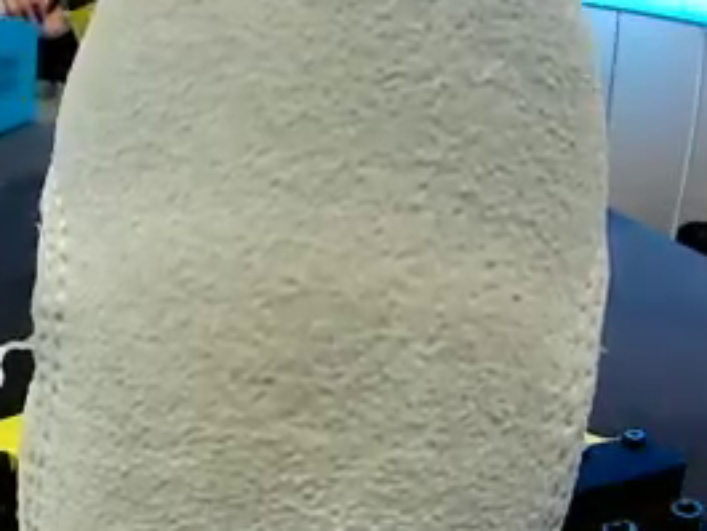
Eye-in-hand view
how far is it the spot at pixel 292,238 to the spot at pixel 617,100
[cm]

273.9 cm

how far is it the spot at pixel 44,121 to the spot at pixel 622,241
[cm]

70.1 cm

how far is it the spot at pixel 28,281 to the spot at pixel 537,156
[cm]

24.2 cm

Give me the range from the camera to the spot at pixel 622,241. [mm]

414 mm

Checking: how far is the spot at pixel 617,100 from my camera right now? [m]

2.367 m

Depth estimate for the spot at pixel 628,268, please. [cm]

35.4 cm

